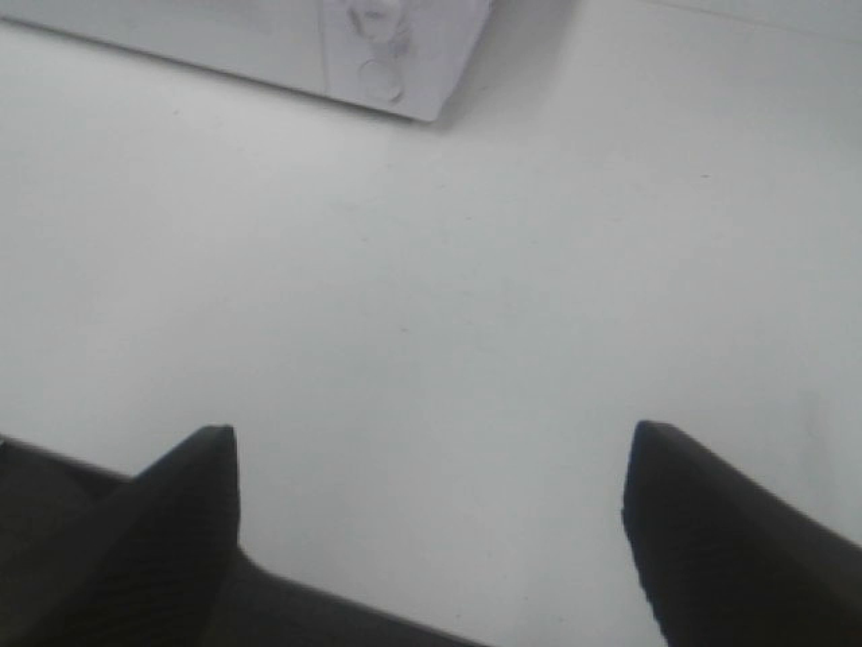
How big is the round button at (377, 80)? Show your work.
Real span ≈ 3.5 cm
Endpoints: (360, 77), (403, 85)
Span in pixels = √((403 - 360)² + (85 - 77)²) = 44 px
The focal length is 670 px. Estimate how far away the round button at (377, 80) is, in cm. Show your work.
Distance = focal length · real span / span in pixels = 670 · 3.5 / 44 = 53.3 cm
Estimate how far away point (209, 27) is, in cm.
53.0
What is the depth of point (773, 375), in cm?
44.2
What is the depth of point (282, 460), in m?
0.399
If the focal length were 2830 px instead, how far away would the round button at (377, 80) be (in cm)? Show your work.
Distance = focal length · real span / span in pixels = 2830 · 3.5 / 44 = 225.1 cm
